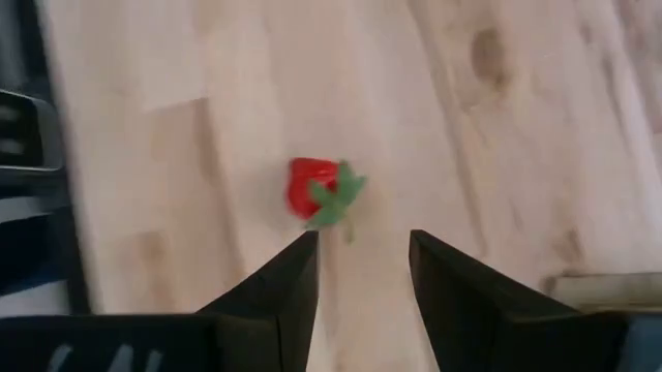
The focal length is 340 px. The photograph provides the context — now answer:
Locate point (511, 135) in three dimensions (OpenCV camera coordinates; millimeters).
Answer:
(89, -26, 170)

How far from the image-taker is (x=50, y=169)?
191 mm

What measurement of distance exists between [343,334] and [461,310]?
0.123 meters

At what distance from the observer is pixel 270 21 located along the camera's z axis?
7.34 inches

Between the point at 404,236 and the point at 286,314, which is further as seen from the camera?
the point at 404,236

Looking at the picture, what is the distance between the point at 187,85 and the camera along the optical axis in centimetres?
18.9

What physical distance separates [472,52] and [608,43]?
6.6 centimetres

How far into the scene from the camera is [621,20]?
16.6cm

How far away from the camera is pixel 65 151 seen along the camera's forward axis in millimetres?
197

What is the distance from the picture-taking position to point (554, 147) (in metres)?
0.168

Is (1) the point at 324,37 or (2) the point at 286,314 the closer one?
(2) the point at 286,314

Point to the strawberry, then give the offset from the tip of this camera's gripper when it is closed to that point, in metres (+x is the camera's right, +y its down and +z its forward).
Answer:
(314, 190), offset (-0.021, -0.017, 0.041)

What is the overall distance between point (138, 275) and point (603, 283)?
0.818ft

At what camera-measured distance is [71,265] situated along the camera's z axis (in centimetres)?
19.7

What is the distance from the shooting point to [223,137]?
0.609 feet

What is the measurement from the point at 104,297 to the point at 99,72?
0.437 ft

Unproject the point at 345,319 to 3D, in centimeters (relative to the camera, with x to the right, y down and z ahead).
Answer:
(0.5, 7.2, 17.9)

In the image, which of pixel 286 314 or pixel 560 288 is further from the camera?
pixel 560 288
